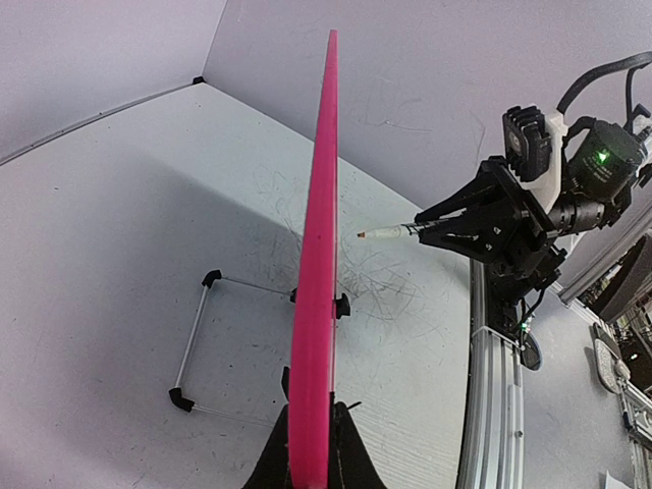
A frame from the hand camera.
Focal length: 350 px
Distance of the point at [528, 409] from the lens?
Around 429 mm
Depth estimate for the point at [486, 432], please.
Around 366 mm
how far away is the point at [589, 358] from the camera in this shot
Around 611 mm
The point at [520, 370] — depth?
Around 469 mm
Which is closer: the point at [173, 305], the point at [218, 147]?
The point at [173, 305]
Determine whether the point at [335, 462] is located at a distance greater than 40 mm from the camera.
Yes
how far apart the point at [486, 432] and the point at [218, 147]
Around 600 mm
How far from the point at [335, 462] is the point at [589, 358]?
Around 872 mm
